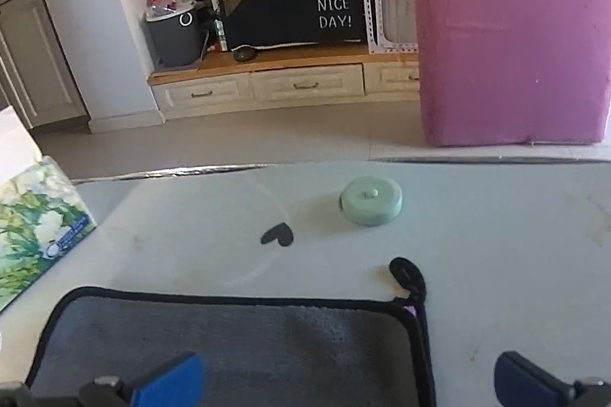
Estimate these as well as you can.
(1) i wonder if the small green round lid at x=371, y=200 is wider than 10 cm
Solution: no
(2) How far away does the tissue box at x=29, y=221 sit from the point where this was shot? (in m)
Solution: 0.326 m
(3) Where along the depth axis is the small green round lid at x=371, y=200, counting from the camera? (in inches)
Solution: 14.4 in
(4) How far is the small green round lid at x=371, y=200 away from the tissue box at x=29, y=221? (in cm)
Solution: 30.8 cm
